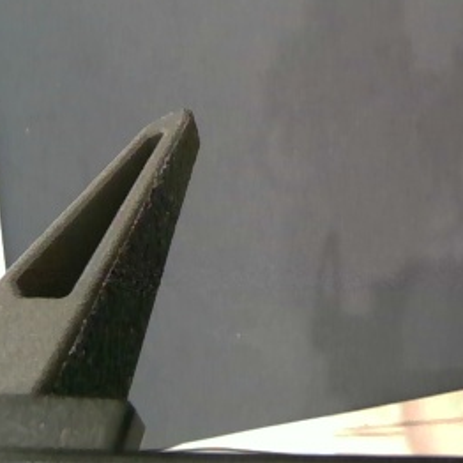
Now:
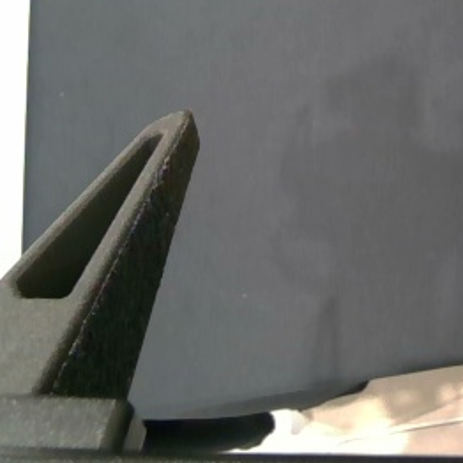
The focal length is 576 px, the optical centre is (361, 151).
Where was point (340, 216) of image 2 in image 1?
[329, 249]
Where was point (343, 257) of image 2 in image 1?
[335, 291]
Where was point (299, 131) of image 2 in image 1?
[282, 161]
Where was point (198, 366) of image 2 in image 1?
[199, 405]
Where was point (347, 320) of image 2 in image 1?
[342, 355]
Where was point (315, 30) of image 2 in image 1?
[291, 48]
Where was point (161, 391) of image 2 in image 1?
[164, 431]
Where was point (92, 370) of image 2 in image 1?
on the gripper
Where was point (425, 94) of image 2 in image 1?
[410, 116]
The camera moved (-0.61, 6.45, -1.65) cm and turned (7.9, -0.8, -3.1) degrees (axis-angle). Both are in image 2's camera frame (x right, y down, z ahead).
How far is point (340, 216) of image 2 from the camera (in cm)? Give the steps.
Same point in image 1: (329, 249)
Lens distortion: small
Without the rotation = (329, 249) rotated by (-7.9, 0.8, 3.1) degrees = (329, 331)
Disparity in y = 331 - 216 = 115 px
Pixels from centre = 331 - 151 = 180 px
Depth = (focal length * move down - pixels from centre * move ahead) / disparity = (576 * 6.45 - 180 * (-1.65)) / 115 = (3715.2 - (-297)) / 115 = 4012.2 / 115 = 34.9 cm
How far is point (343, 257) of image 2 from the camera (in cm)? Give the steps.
Same point in image 1: (335, 291)
Lens distortion: small
Without the rotation = (335, 291) rotated by (-7.9, 0.8, 3.1) degrees = (332, 377)
Disparity in y = 377 - 257 = 120 px
Pixels from centre = 377 - 151 = 226 px
Depth = (focal length * move down - pixels from centre * move ahead) / disparity = (576 * 6.45 - 226 * (-1.65)) / 120 = (3715.2 - (-372.9)) / 120 = 4088.1 / 120 = 34.1 cm
